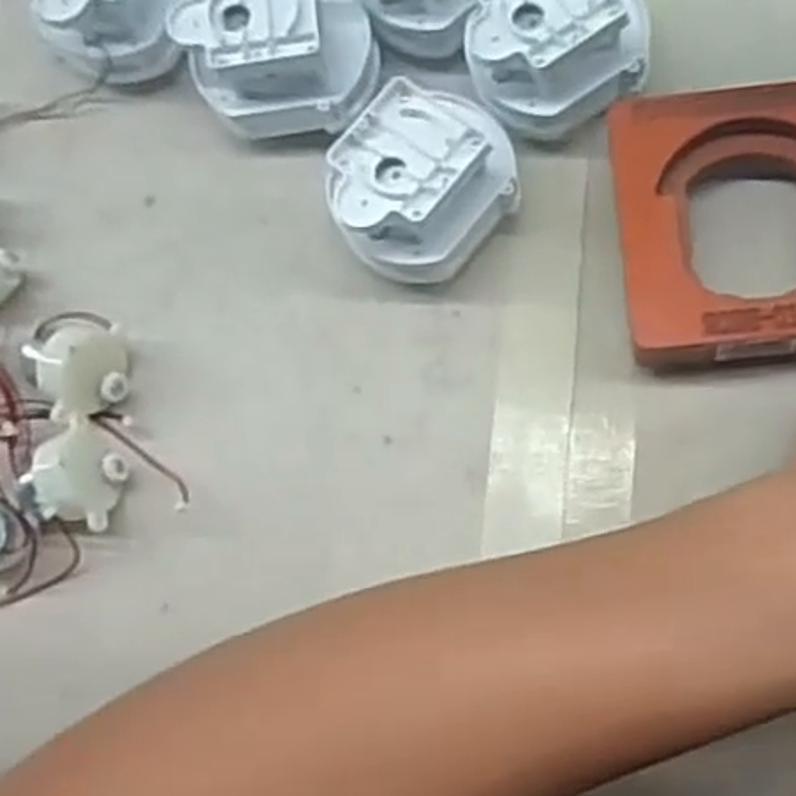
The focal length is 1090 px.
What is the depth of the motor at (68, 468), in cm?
39.6
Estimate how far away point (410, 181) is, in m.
0.384
